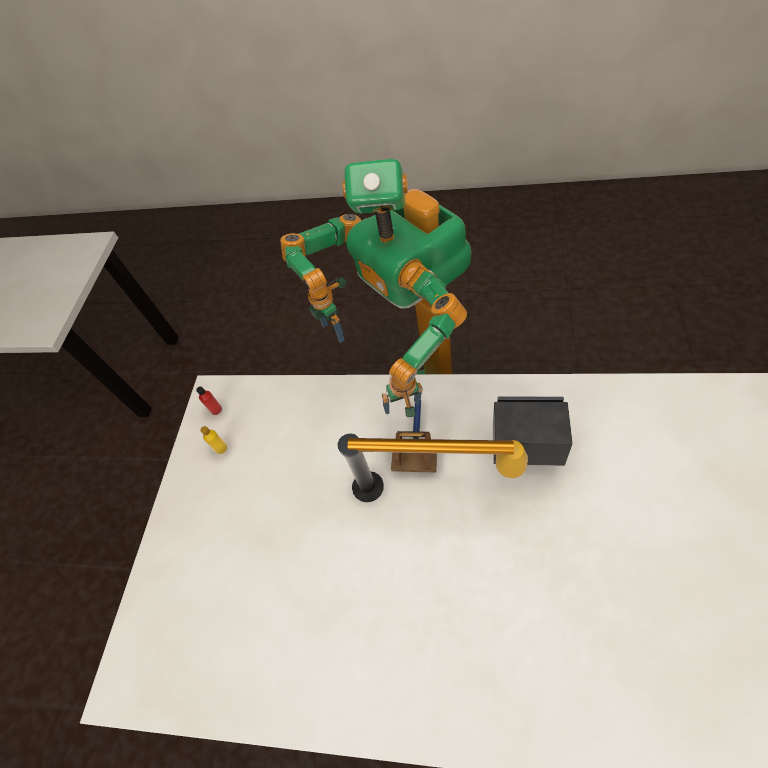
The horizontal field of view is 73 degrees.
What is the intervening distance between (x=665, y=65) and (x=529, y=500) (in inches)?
103.96

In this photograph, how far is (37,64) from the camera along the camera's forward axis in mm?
3082

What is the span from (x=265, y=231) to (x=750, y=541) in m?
3.205

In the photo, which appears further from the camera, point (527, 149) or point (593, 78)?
point (527, 149)

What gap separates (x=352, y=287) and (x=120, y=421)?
1.527 m

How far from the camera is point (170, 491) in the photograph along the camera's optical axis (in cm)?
169.9

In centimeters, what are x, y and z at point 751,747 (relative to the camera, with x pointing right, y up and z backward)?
(81.1, -80.3, -114.6)

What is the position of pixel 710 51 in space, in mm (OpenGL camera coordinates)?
(1703, 1734, -2707)

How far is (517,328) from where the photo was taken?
2831mm

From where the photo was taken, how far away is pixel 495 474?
1572mm

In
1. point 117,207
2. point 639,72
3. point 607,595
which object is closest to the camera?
point 607,595

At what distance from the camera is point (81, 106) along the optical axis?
129.22 inches

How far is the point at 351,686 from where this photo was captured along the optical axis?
4.332ft

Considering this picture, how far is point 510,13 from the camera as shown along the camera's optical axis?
2644 mm

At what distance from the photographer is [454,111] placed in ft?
10.153

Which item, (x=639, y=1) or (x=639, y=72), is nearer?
(x=639, y=1)

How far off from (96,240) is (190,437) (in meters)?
1.335

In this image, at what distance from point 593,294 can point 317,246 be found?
186.3 cm

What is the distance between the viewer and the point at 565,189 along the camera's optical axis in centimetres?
338.5

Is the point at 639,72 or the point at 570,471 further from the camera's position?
the point at 639,72

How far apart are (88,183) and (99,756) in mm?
3563

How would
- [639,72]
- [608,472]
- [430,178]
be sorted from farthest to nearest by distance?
[430,178] → [639,72] → [608,472]

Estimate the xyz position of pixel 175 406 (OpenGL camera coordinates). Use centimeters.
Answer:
(-115.5, -12.5, -287.4)
